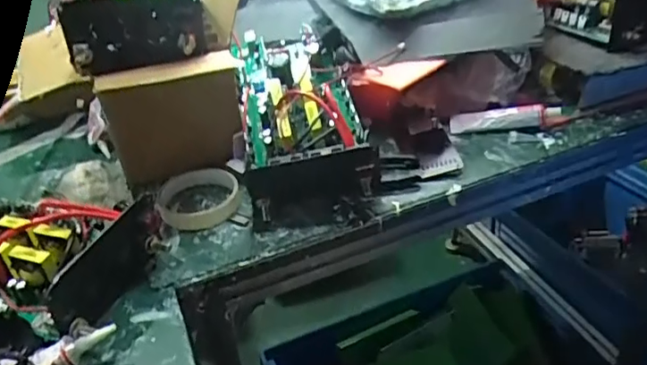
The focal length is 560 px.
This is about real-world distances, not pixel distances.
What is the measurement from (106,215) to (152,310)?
97 mm

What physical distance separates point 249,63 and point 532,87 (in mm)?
360

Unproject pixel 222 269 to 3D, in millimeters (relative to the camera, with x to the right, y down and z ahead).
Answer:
(-93, 80, 507)

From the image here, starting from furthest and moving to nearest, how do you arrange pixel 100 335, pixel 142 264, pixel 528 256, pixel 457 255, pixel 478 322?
pixel 457 255
pixel 528 256
pixel 478 322
pixel 142 264
pixel 100 335

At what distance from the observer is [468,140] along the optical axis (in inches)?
25.29

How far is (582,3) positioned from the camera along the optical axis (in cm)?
73.7

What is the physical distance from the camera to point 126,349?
442 millimetres

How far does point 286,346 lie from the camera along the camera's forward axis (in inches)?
39.99

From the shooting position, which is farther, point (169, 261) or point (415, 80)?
point (415, 80)

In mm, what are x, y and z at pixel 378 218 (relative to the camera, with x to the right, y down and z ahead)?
(54, 36, 551)

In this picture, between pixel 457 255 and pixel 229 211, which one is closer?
pixel 229 211

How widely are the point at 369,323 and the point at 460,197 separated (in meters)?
0.541

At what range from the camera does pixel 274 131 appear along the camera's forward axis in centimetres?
58.1

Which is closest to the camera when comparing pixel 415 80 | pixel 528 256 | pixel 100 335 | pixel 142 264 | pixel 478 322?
pixel 100 335

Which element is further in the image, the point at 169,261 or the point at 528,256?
the point at 528,256

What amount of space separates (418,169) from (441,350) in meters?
0.526

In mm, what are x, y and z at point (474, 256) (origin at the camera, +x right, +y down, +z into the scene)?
(387, 188, 1443)

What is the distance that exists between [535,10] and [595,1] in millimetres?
79

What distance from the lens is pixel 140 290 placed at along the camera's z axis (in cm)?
49.1

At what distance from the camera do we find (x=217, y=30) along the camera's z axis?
2.017 ft

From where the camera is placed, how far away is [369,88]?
63.9cm

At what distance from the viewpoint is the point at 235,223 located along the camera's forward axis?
557 mm

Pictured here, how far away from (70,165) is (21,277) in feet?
0.772
